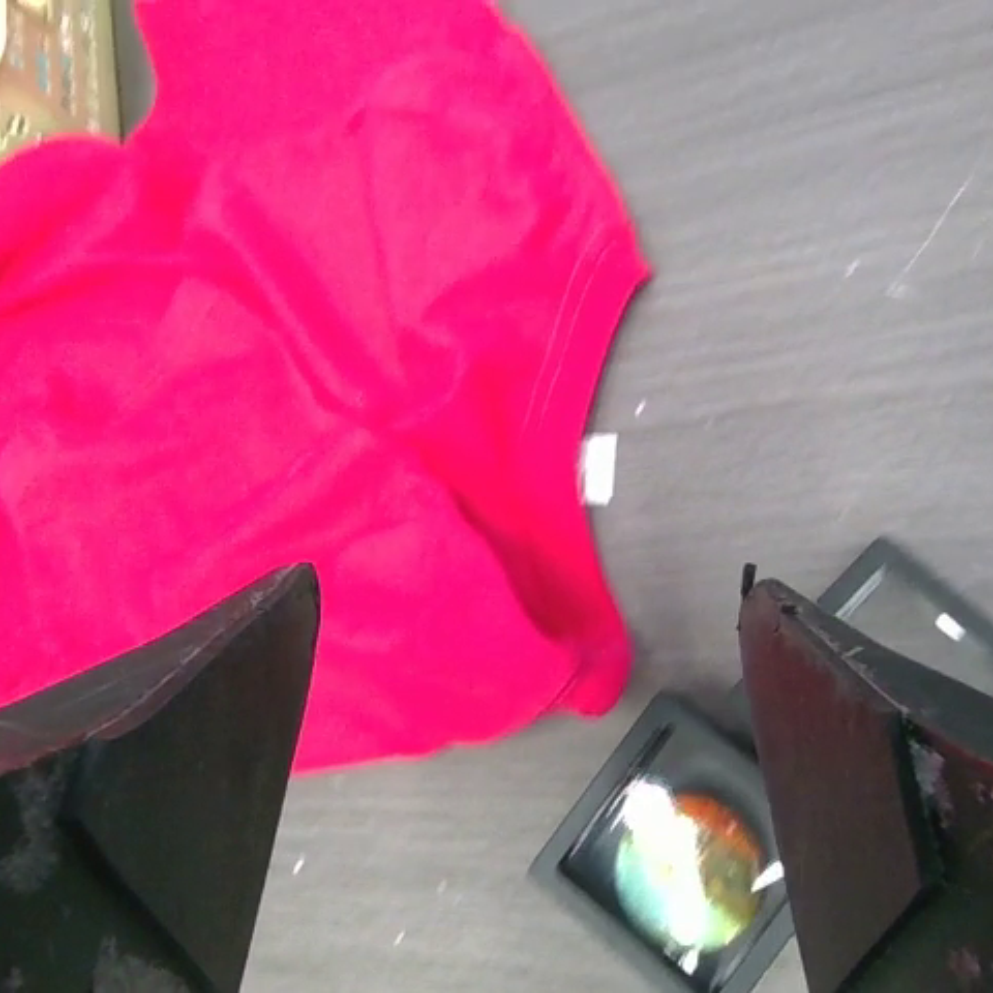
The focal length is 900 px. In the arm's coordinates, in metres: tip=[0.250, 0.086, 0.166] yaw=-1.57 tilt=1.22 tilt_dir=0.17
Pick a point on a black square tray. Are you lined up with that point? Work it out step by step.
Black square tray: pixel (590, 830)
Going straight down, the gripper lands at: (727, 685)
Offset right in the image ≈ -0.043 m
Offset up in the image ≈ -0.044 m
Image right, in the arm's axes = (cos(yaw), sin(yaw)) = (cos(-1.57), sin(-1.57)) = (0.001, -1.000)
Image up, in the arm's axes = (-sin(yaw), cos(yaw)) = (1.000, 0.001)
Move = offset right × image right + offset up × image up = -0.043 × (0.001, -1.000) + (-0.044) × (1.000, 0.001) = (-0.044, 0.043) m
Target = tip + move = (0.250, 0.086) + (-0.044, 0.043) = (0.206, 0.129) m
Distance to move = √((-0.044)² + 0.043²) = 0.062 m
Lined up (within 0.02 m)? 0.062 ≥ 0.02, so no
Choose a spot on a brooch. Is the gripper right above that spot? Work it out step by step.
Brooch: pixel (685, 859)
Going straight down, the gripper lands at: (727, 685)
Offset right in the image ≈ -0.011 m
Offset up in the image ≈ -0.051 m
Image right, in the arm's axes = (cos(yaw), sin(yaw)) = (cos(-1.57), sin(-1.57)) = (0.001, -1.000)
Image up, in the arm's axes = (-sin(yaw), cos(yaw)) = (1.000, 0.001)
Move = offset right × image right + offset up × image up = -0.011 × (0.001, -1.000) + (-0.051) × (1.000, 0.001) = (-0.051, 0.011) m
Target = tip + move = (0.250, 0.086) + (-0.051, 0.011) = (0.199, 0.097) m
Distance to move = √((-0.051)² + 0.011²) = 0.052 m
Lined up (within 0.02 m)? 0.052 ≥ 0.02, so no
